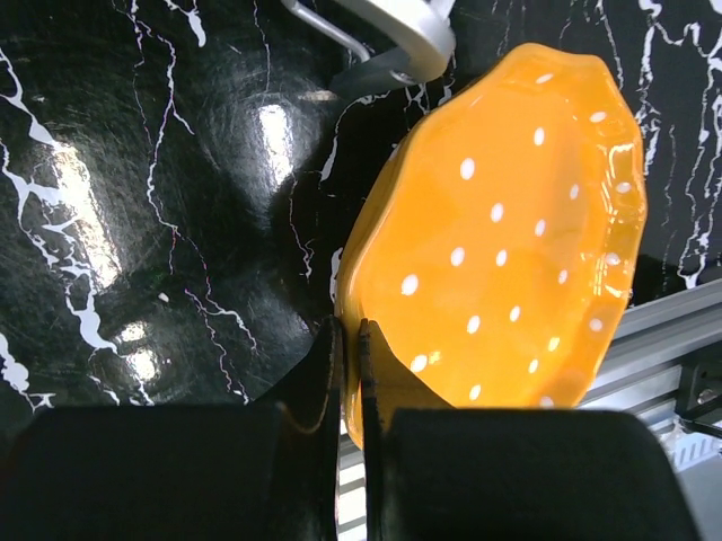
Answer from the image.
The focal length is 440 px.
Q1. What's the distance from my viewpoint to point x=386, y=411?
A. 12.6 centimetres
B. 7.3 centimetres
A1. B

Q2. If I'm looking through this camera, how far away is point x=310, y=410?
A. 12.0 centimetres
B. 7.3 centimetres
A2. B

Q3. Checking: how far is point x=281, y=99 from my camera right now?
A. 178.4 centimetres
B. 17.6 centimetres
C. 38.1 centimetres
D. 82.4 centimetres
A3. B

Q4. Please report the distance between the lens and point x=640, y=381.
A. 31.1 centimetres
B. 16.6 centimetres
A4. A

Q5. What depth would a depth sensor at the camera report for point x=689, y=130?
A. 43.4 centimetres
B. 25.1 centimetres
A5. B

